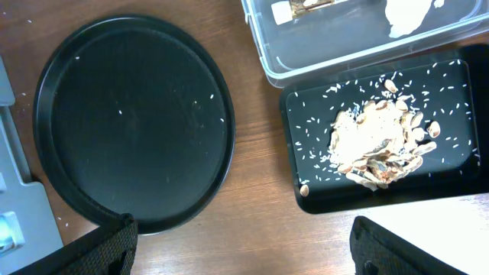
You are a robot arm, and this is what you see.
In this image, the depth of the black tray seen at (451, 178) is roughly 34.9 cm.
Relative to my fingers, the black tray seen at (451, 178) is on my right.
